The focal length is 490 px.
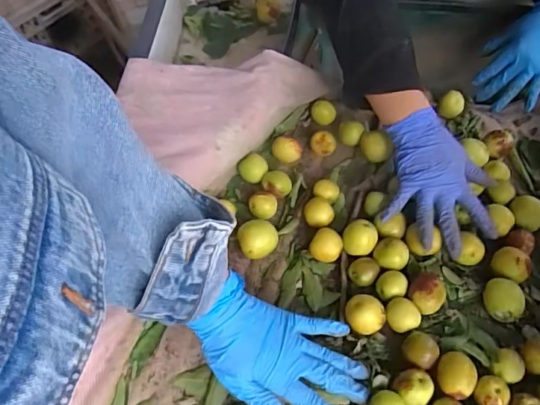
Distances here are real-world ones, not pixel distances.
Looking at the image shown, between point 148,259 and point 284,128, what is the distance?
329mm

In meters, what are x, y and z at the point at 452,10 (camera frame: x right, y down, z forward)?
(0.270, -0.283, 0.700)

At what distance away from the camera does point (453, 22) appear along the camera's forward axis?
2.299ft

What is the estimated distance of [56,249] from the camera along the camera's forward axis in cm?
22.3

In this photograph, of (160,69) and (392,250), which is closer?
(392,250)

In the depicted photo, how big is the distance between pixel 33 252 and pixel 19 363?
0.145 feet

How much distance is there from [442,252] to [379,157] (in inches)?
5.62

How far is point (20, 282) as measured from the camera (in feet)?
0.655

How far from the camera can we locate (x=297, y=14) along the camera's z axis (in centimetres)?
72.3

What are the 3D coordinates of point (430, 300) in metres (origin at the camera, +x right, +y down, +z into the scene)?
(0.160, 0.097, 0.474)

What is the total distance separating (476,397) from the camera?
0.427 meters

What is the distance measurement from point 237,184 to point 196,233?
0.872 ft

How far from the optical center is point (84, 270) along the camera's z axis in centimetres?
23.6

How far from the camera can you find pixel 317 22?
0.709m

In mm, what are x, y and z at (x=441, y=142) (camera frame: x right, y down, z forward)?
(191, -67, 530)

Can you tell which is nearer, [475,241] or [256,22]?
[475,241]

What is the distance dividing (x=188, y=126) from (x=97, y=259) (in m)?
0.313

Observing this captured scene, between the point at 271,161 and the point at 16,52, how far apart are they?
40.1 cm

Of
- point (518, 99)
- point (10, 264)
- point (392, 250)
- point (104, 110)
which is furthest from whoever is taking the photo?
point (518, 99)

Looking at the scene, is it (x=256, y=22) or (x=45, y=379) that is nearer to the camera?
(x=45, y=379)

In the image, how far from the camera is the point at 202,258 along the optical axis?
352 millimetres

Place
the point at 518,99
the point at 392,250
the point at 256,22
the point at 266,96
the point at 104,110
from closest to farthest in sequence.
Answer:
the point at 104,110 → the point at 392,250 → the point at 266,96 → the point at 518,99 → the point at 256,22

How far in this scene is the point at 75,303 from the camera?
22.9cm
